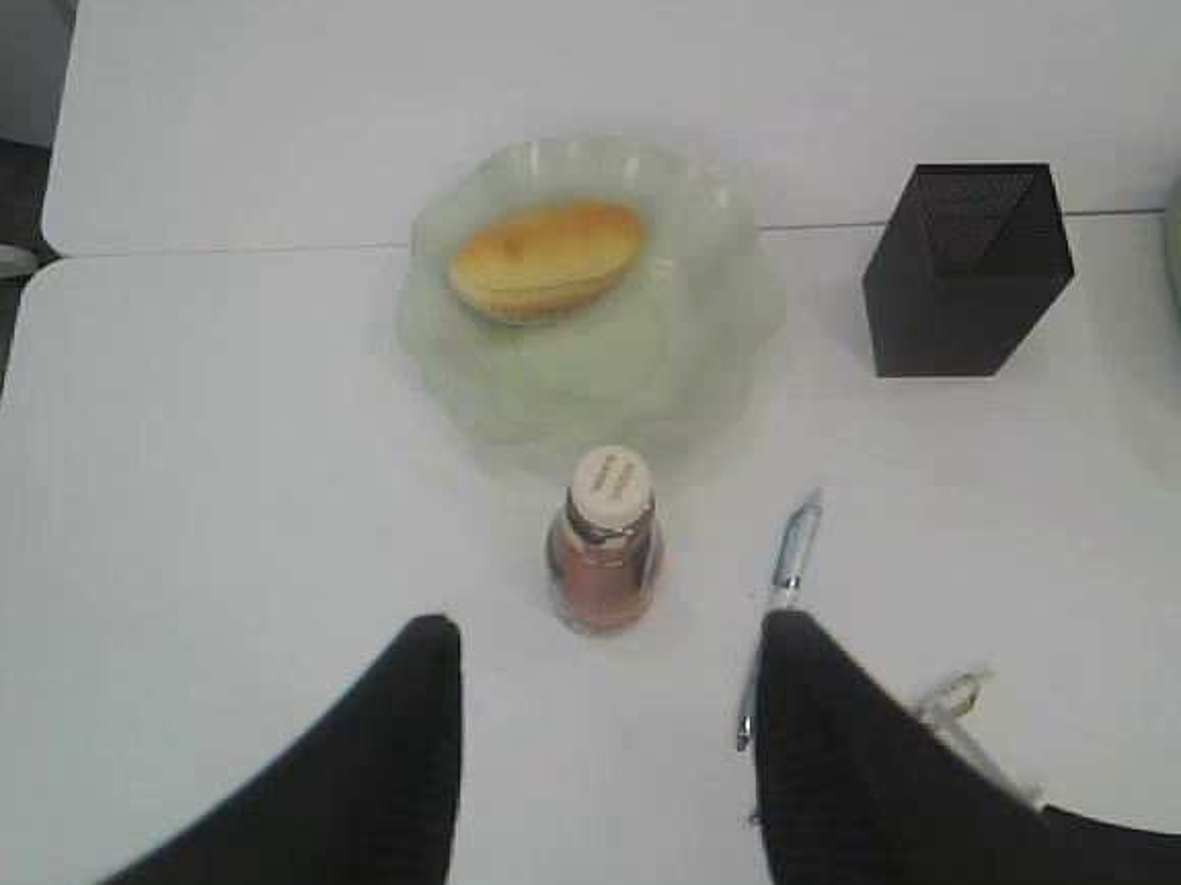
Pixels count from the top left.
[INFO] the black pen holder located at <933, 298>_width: 11.8 cm
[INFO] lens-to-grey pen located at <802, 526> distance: 55.6 cm
